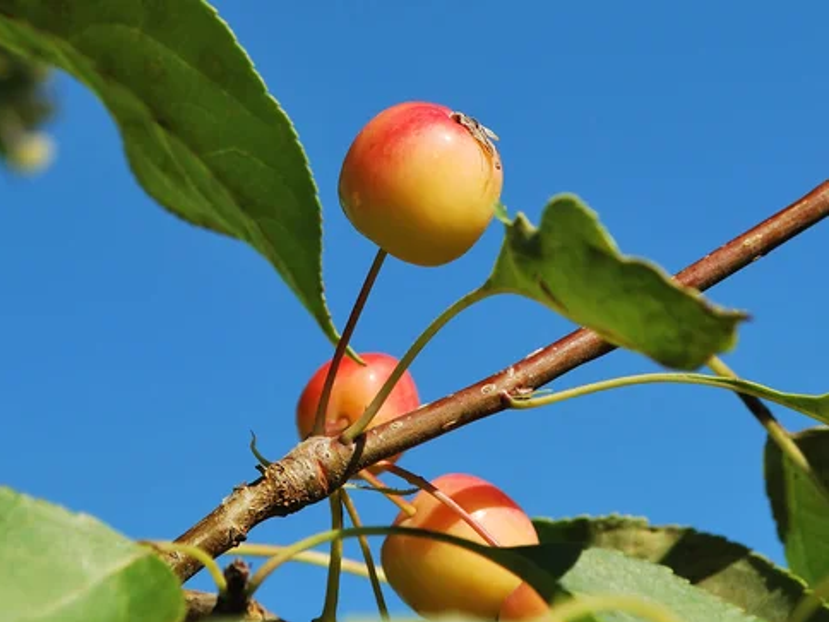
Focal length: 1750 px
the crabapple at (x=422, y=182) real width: 26 millimetres
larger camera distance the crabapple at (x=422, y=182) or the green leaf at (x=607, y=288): the crabapple
